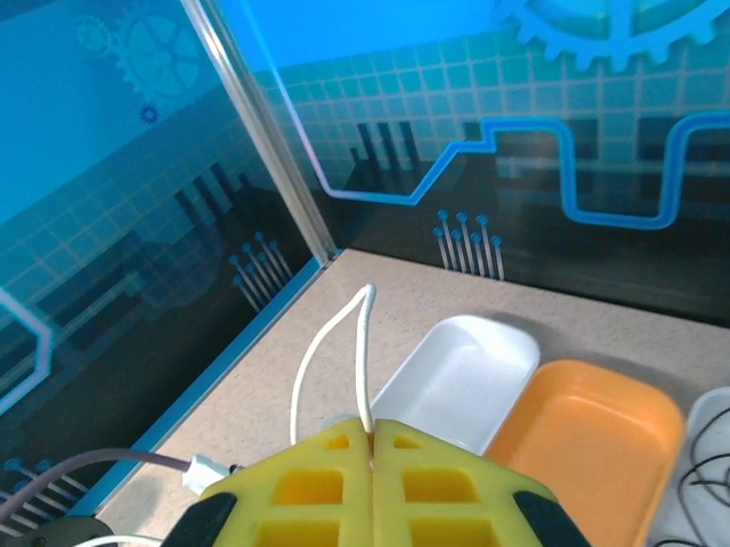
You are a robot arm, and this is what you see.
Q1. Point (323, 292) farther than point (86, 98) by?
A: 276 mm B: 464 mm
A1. A

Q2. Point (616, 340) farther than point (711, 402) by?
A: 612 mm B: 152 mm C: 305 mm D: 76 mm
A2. B

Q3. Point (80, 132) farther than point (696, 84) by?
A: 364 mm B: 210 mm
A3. B

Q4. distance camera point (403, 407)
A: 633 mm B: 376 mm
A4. A

